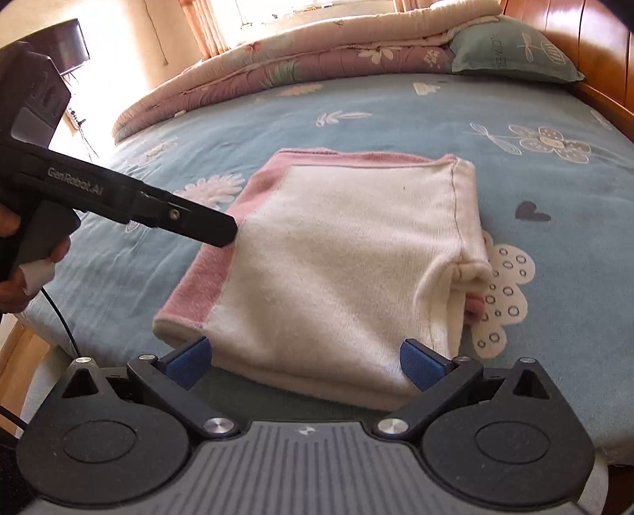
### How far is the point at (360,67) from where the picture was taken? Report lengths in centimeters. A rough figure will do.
81 centimeters

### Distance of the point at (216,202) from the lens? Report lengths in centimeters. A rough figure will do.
40 centimeters

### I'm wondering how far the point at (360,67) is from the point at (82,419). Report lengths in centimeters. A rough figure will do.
107 centimeters

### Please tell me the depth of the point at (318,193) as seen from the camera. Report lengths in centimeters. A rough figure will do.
27 centimeters

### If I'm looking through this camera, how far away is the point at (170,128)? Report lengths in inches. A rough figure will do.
38 inches

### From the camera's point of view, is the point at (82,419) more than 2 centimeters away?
yes

